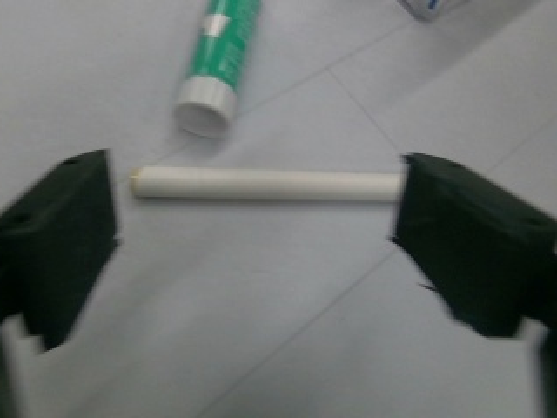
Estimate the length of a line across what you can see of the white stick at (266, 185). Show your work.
Physical size: about 1.2 cm
Opposite edges: (266, 199), (267, 171)
Size in the image = sqrt((267 - 266)^2 + (199 - 171)^2) = 28 px
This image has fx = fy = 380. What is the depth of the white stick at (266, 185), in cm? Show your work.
Depth = focal length * physical size / size in the image = 380 * 1.2 / 28 = 16.3 cm
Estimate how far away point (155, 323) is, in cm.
14.4
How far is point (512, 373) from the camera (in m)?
0.16
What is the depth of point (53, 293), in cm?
7.3
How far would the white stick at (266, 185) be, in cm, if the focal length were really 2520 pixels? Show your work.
Depth = focal length * physical size / size in the image = 2520 * 1.2 / 28 = 108.0 cm
